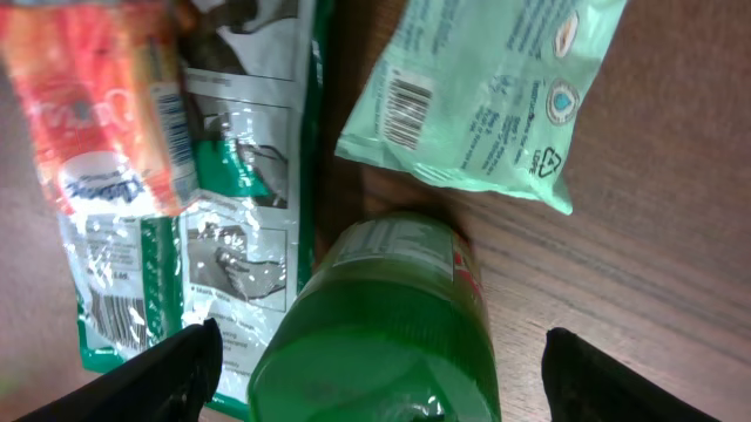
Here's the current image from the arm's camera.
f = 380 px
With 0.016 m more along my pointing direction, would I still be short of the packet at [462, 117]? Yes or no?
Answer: yes
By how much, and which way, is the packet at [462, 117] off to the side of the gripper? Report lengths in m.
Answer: 0.026 m right
